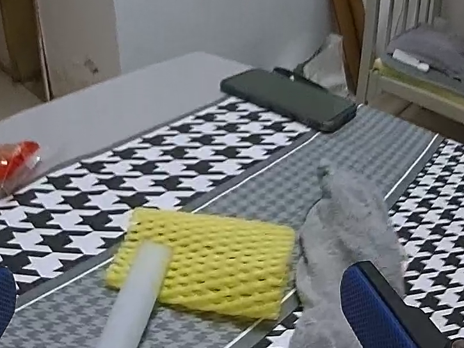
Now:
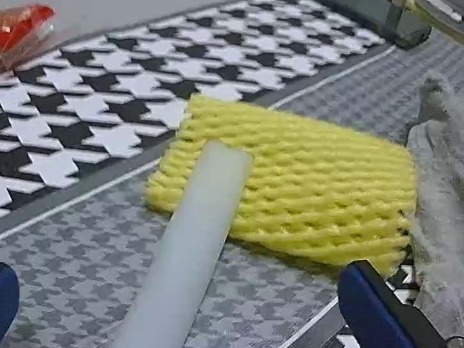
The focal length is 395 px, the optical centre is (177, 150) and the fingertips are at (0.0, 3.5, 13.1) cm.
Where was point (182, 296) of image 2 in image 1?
[124, 339]
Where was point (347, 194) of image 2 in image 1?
[235, 267]
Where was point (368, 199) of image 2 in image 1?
[249, 269]
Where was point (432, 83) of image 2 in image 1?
[322, 169]
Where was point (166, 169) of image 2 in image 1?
[118, 261]
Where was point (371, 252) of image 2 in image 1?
[255, 303]
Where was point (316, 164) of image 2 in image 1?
[216, 248]
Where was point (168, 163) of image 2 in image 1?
[119, 257]
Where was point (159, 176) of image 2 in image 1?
[113, 266]
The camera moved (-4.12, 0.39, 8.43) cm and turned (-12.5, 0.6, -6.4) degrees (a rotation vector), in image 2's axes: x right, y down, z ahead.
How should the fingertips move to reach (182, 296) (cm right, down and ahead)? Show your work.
Same point in image 1: (124, 339)
Lens distortion: too large to triangulate
Depth by eye ~ 13.0 cm
Right of the camera ~ 0.2 cm
Down from the camera ~ 5.0 cm
From the fingertips = (right, down, depth) - fingertips = (0.2, 5.0, 13.0) - (0.0, 3.5, 13.1) = (0.2, 1.5, -0.1) cm
Would closing now pinch that exact spot? maybe
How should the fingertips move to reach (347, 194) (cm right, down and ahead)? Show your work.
Same point in image 1: (235, 267)
Lens distortion: too large to triangulate
Depth by eye ~ 14.4 cm
Right of the camera ~ 6.7 cm
Down from the camera ~ 1.7 cm
From the fingertips = (right, down, depth) - fingertips = (6.7, 1.7, 14.4) - (0.0, 3.5, 13.1) = (6.7, -1.8, 1.3) cm
Would closing now pinch that exact spot? no
